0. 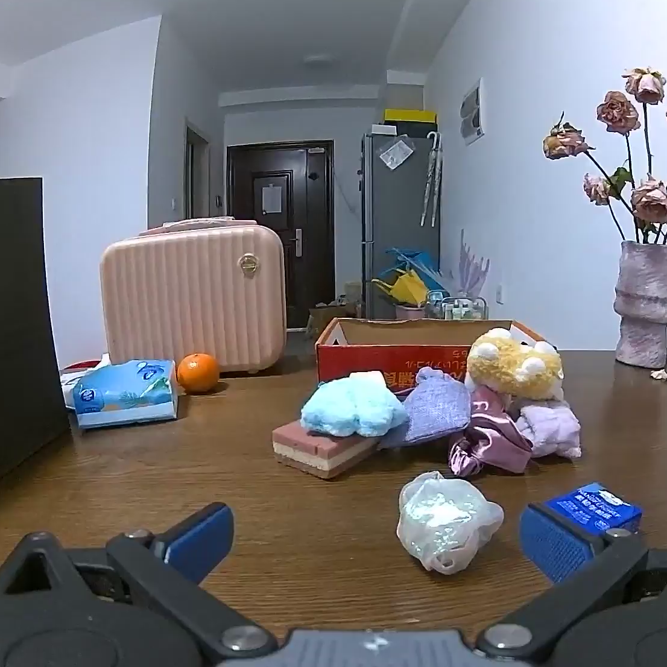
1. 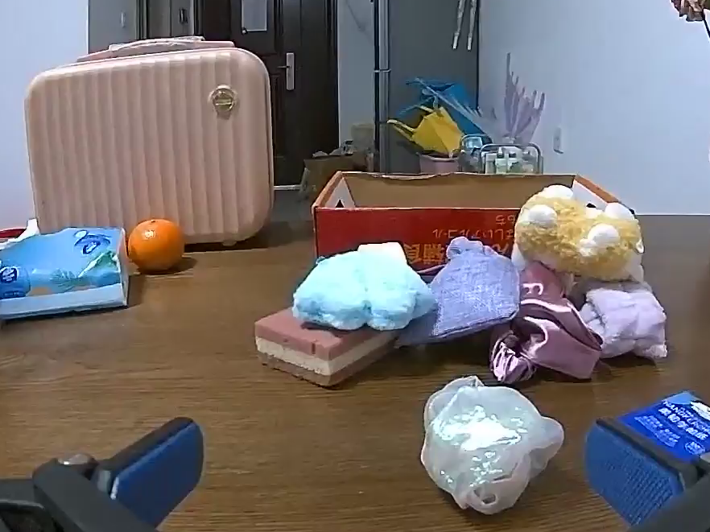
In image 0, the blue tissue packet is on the left.
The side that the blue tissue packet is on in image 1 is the left.
